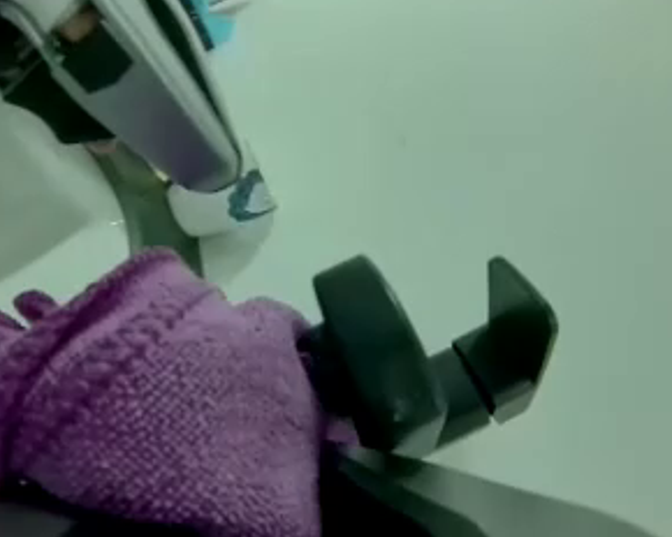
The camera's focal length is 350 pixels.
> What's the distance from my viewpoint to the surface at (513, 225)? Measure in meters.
0.284 m
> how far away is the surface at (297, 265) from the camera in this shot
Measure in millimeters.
310 mm
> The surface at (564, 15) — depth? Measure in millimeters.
491 mm
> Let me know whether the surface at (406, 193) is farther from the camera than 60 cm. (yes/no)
no
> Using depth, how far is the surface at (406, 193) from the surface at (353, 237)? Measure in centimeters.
7.0 cm
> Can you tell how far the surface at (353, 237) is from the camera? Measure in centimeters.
31.4 cm
